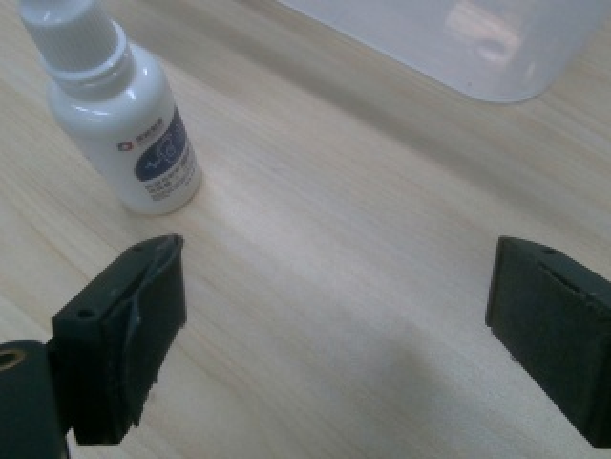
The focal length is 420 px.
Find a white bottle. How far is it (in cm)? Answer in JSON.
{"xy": [111, 100], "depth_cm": 9.9}
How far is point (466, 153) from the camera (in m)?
0.16
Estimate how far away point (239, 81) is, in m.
0.17
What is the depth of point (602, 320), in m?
0.06
